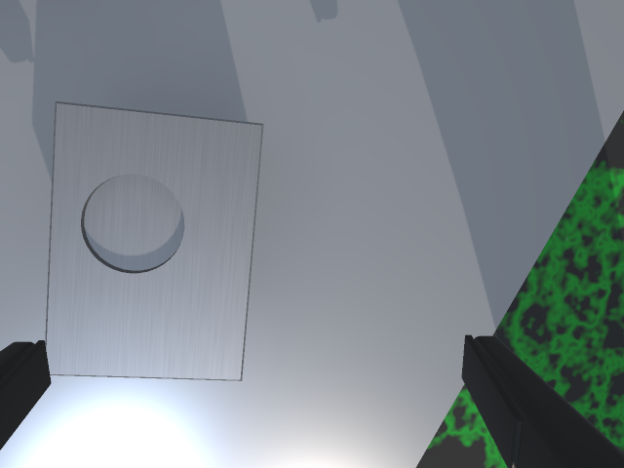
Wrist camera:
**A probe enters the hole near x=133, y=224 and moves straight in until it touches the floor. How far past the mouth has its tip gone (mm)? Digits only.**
4

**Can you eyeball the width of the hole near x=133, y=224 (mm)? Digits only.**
25

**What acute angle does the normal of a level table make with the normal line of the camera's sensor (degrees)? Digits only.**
12

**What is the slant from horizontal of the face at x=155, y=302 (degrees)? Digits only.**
0

